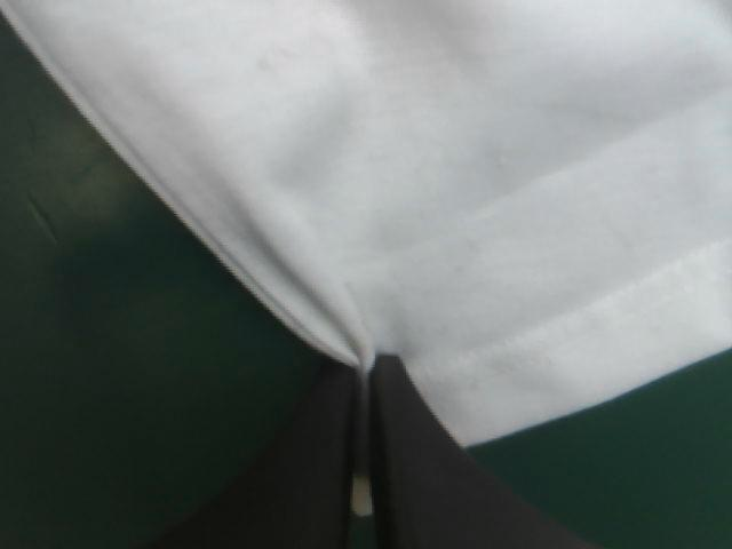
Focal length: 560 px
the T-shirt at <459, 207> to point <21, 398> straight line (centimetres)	8.8
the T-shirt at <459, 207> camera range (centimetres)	10.0
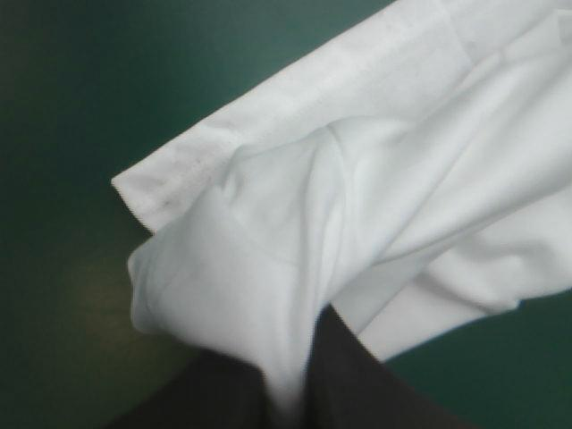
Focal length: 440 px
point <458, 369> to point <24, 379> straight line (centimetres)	19.3
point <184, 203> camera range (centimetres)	19.0
